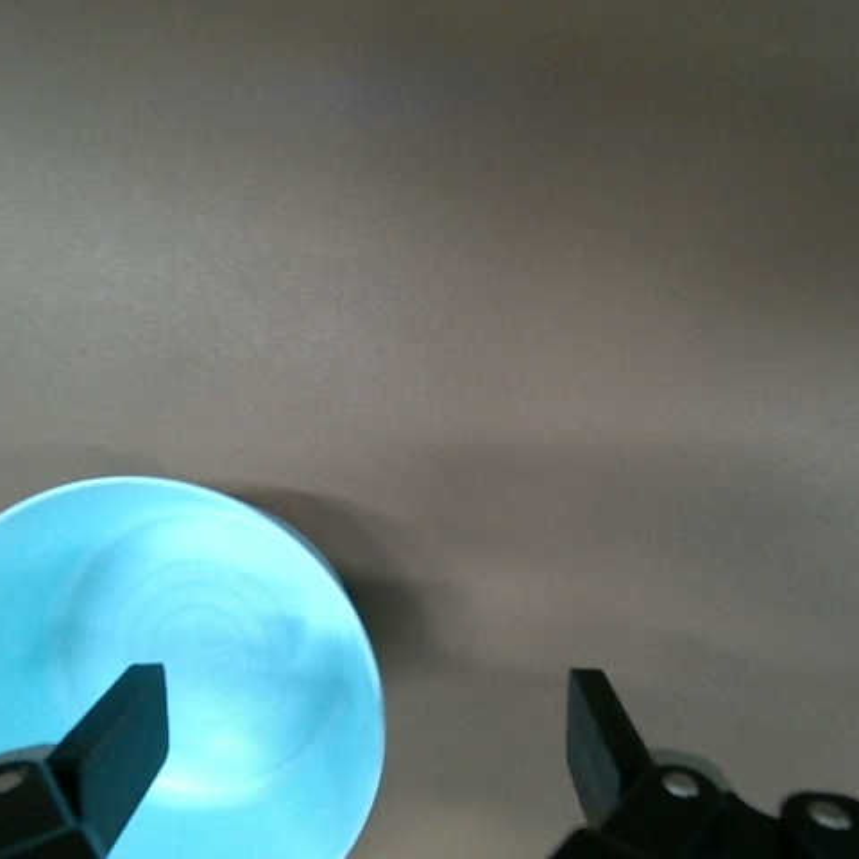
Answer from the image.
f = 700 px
Operator: The blue bowl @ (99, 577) left of the gripper?
Robot: yes
Operator: Please tell me if, in the camera image, the end effector must shift up or down to be aimed at the blue bowl.
Robot: Up, in the camera frame.
Operator: How far is the blue bowl beyond where the jaws currently end, along the gripper axis?
Robot: Roughly 3.6 cm.
